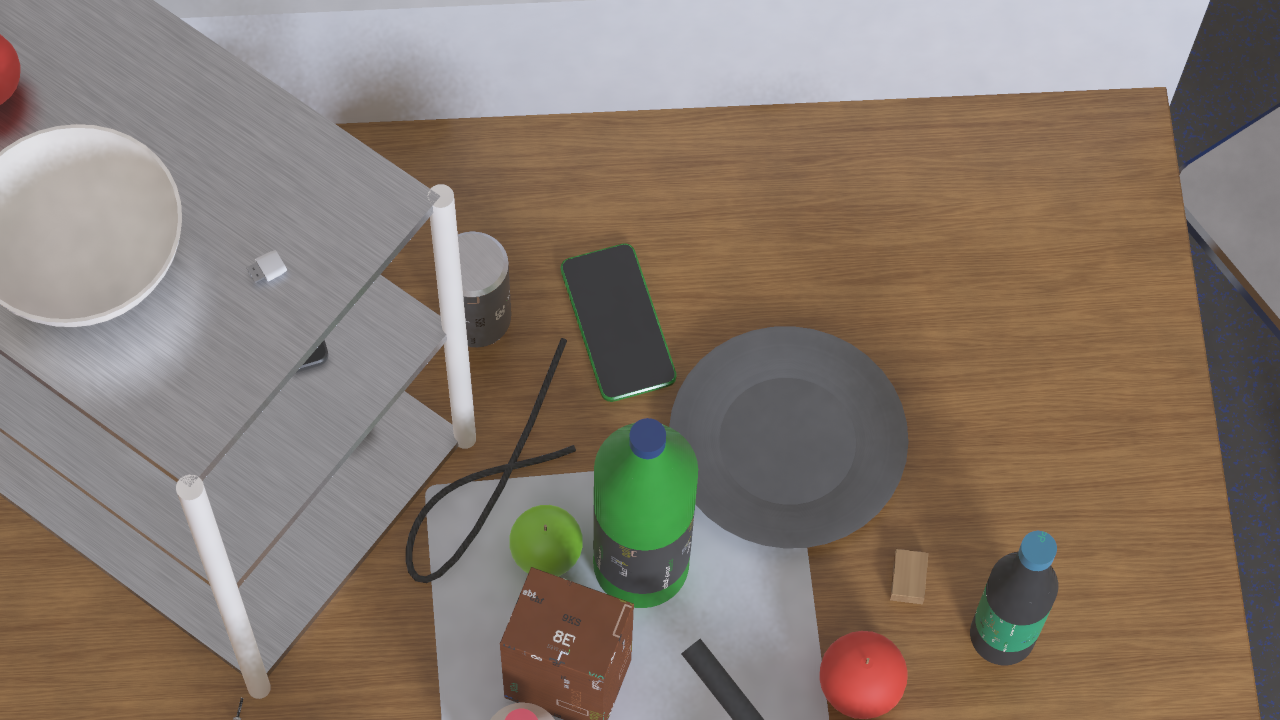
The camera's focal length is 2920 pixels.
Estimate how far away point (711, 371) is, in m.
2.74
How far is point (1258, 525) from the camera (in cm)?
364.0
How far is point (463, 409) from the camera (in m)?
2.63
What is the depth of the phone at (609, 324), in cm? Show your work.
Actual size: about 7.3 cm
Edges: (581, 334), (654, 310)
Size in the image = sqrt((654 - 581)^2 + (334 - 310)^2) = 77 px
Depth = focal length * actual size / size in the image = 2920 * 7.3 / 77 = 276.8 cm
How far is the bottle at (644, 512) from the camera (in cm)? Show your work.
Actual size: about 8.5 cm
Edges: (593, 511), (693, 514)
Size in the image = sqrt((693 - 593)^2 + (514 - 511)^2) = 100 px
Depth = focal length * actual size / size in the image = 2920 * 8.5 / 100 = 248.2 cm
